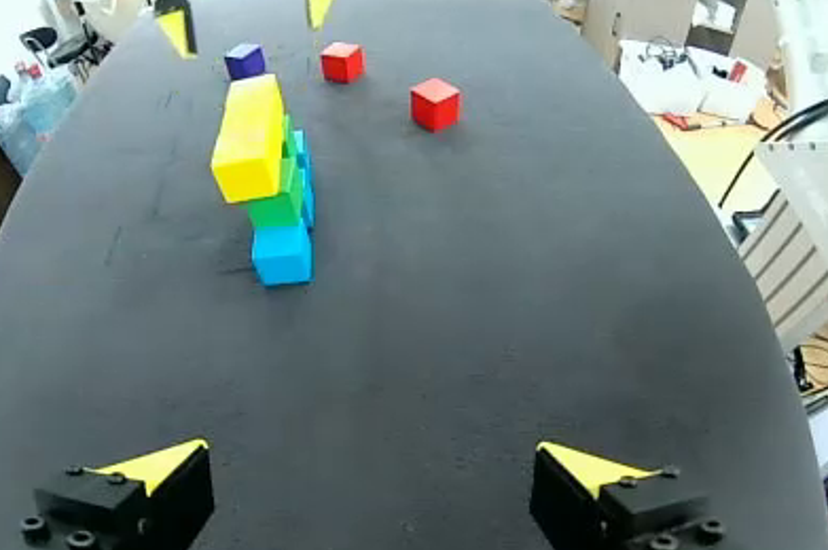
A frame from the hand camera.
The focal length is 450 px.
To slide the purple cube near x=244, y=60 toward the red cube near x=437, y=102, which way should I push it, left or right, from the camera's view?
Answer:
right
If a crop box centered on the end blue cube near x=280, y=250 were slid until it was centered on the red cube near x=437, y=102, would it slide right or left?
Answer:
right
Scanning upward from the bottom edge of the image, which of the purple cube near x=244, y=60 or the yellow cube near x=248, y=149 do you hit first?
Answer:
the yellow cube
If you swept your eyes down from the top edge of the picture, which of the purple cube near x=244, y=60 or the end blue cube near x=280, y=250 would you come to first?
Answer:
the purple cube
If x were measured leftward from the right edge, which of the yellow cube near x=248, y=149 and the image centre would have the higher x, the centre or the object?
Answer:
the object
